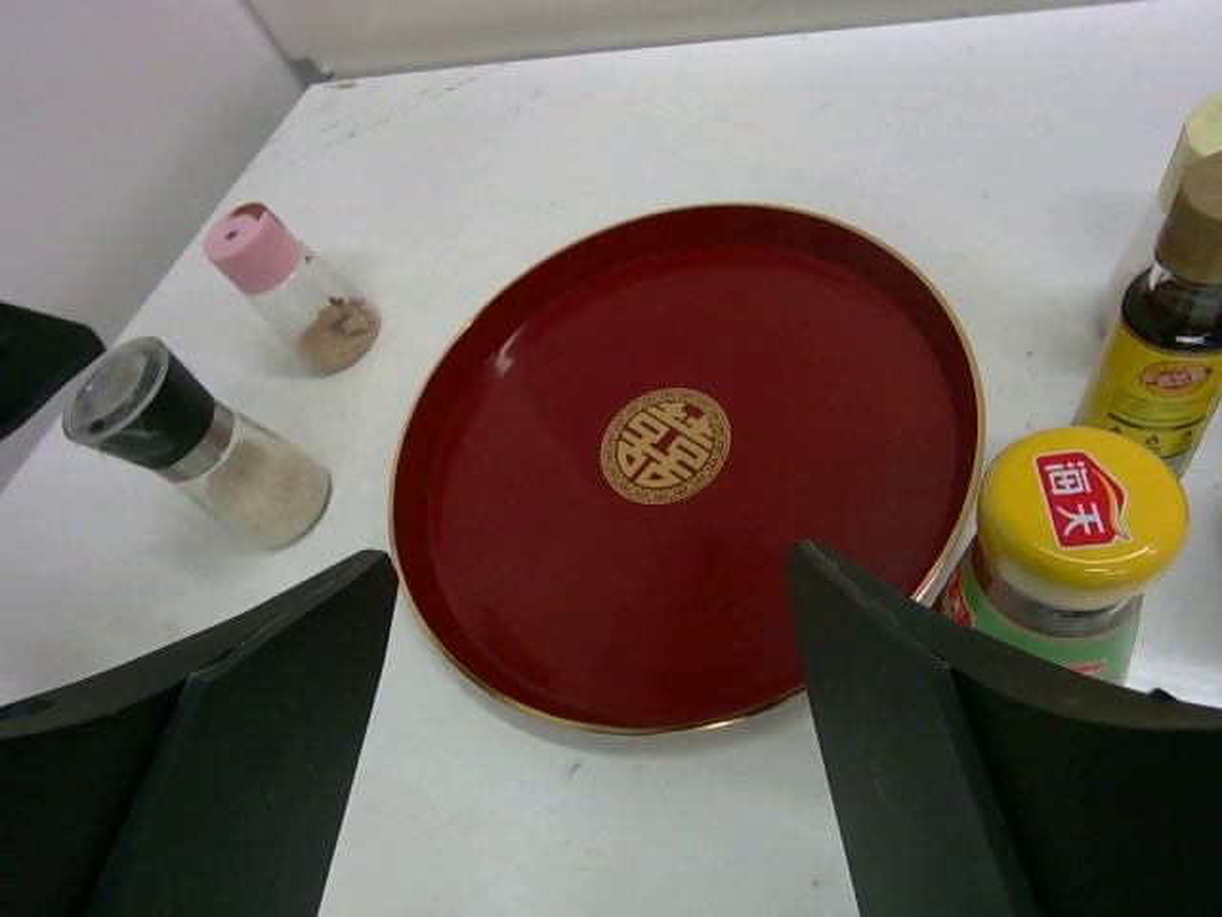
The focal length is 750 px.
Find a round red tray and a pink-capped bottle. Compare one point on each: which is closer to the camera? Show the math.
Round red tray: pixel (711, 386), depth ≈ 40.4 cm
Pink-capped bottle: pixel (302, 297), depth ≈ 47.3 cm
Compare the depths: 40.4 < 47.3
Closer to the camera: round red tray
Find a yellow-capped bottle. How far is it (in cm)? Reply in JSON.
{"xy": [1079, 511], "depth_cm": 13.1}
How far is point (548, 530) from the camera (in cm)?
39.2
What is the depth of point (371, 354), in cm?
51.6
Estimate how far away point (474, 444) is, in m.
0.439
